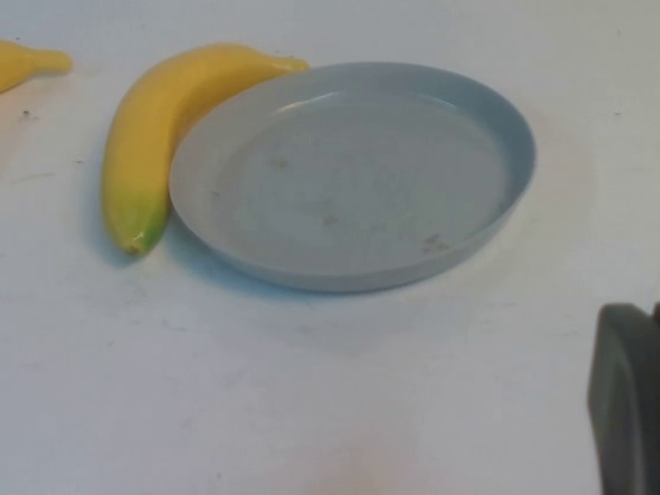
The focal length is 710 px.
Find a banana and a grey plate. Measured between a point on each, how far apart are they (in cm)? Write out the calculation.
Banana: at (153, 129), depth ≈ 36.9 cm
Grey plate: at (356, 174), depth ≈ 37.3 cm
Offset in the image plane ≈ 10.7 cm
Depth offset = 37.3 - 36.9 = 0.4 cm
Straight-line distance = sqrt(offset in the image plane^2 + depth offset^2) = sqrt(10.7^2 + 0.4^2) = 10.7 cm
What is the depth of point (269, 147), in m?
0.396
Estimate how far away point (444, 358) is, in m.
0.281
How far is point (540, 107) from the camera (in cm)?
42.0
